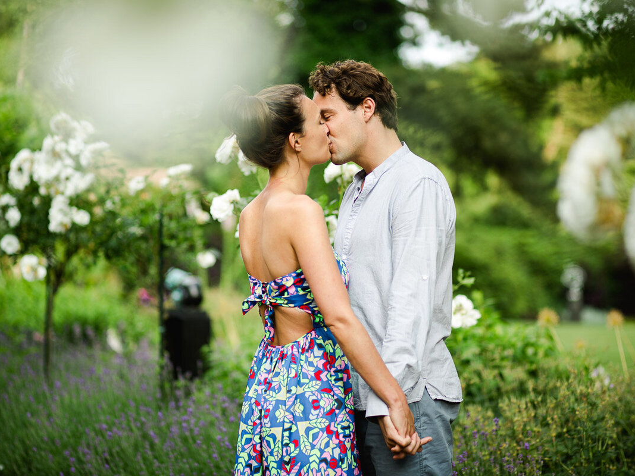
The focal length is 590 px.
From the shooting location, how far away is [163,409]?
11.4 ft

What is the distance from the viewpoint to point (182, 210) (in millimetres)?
4422

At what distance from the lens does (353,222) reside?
1775 millimetres

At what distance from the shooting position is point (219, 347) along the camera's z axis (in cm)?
507

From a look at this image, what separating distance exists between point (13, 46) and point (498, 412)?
6.82 metres

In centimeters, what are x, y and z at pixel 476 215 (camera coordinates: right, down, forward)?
(334, -47, 1246)

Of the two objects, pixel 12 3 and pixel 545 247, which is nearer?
pixel 12 3

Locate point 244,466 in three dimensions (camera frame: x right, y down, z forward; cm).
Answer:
(-22, 67, 174)

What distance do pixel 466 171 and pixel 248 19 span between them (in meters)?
6.34

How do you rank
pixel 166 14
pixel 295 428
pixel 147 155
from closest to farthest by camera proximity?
pixel 295 428 < pixel 166 14 < pixel 147 155

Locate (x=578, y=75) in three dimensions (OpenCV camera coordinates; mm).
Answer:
(1164, -723, 2661)

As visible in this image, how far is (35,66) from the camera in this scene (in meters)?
5.04

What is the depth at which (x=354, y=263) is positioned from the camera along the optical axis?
1712 mm

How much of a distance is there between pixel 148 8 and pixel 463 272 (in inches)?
85.8

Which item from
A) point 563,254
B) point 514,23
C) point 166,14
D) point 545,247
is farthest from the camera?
point 545,247

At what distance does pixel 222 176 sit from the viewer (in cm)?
1343

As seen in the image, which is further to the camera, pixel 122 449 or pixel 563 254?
pixel 563 254

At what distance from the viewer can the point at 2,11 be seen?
6.11 meters

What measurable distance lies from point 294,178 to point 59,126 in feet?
9.76

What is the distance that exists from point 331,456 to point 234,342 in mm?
4855

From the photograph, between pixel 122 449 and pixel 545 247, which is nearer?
pixel 122 449

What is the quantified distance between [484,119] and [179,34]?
8526 mm

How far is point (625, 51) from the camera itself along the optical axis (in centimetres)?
132
